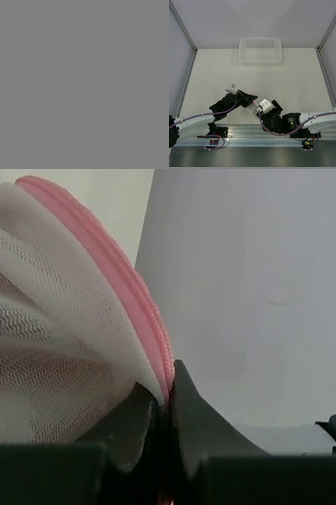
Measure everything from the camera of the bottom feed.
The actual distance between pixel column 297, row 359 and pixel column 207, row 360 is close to 156 millimeters.
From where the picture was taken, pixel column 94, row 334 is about 126 millimeters away.
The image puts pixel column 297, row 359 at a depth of 743 millimeters.
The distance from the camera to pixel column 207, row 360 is 780 millimeters.
